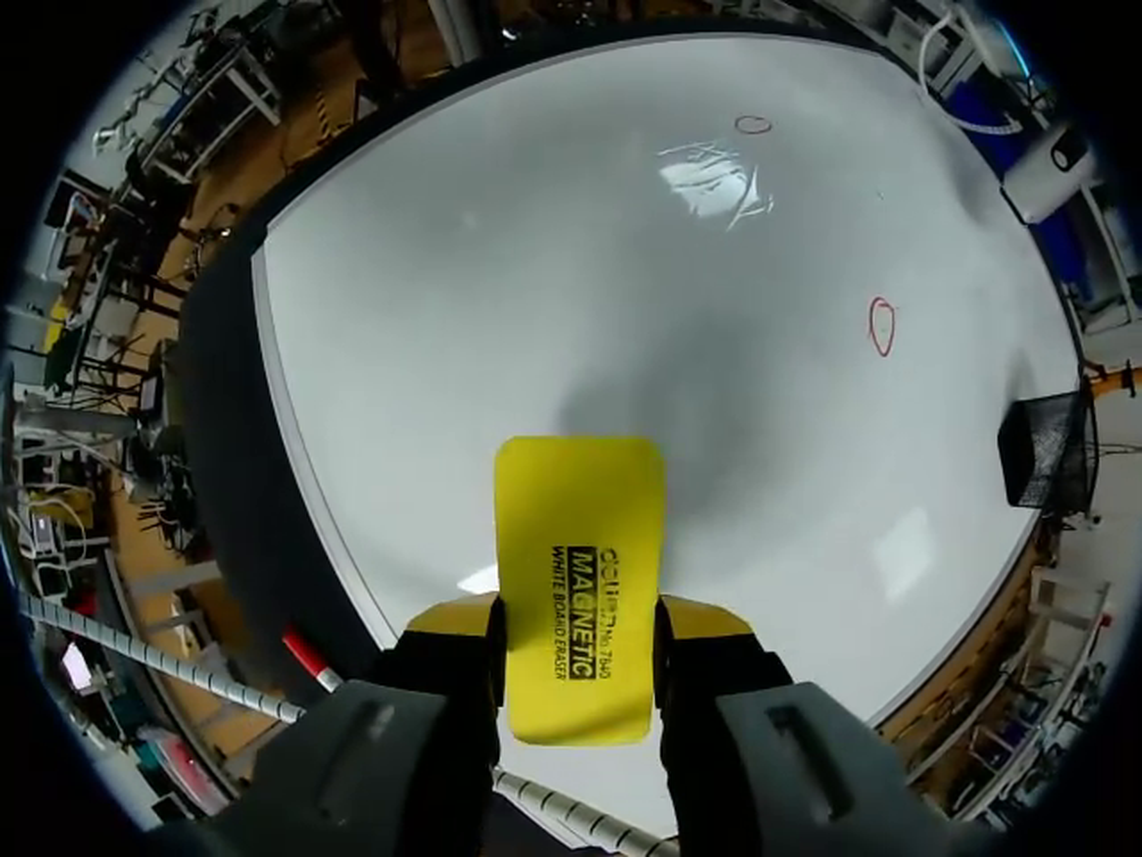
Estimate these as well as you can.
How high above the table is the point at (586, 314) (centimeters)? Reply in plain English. Its height is 0.0 centimetres.
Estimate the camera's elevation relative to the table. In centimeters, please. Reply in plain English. The camera is at 17.4 centimetres.
